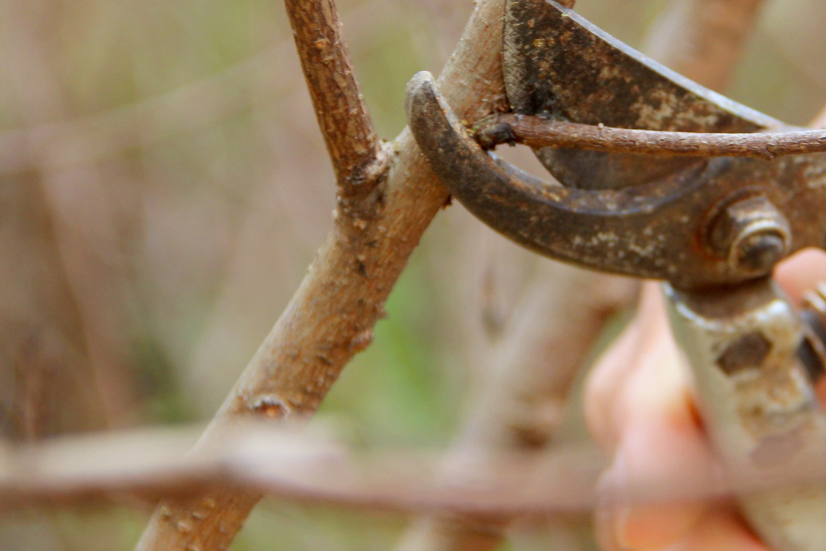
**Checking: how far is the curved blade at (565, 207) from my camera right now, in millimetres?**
193

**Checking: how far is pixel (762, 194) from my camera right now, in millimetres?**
217

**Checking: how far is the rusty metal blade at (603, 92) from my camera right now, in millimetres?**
191

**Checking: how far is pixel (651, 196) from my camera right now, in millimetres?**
207

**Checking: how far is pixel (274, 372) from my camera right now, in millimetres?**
183

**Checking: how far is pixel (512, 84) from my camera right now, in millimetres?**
176

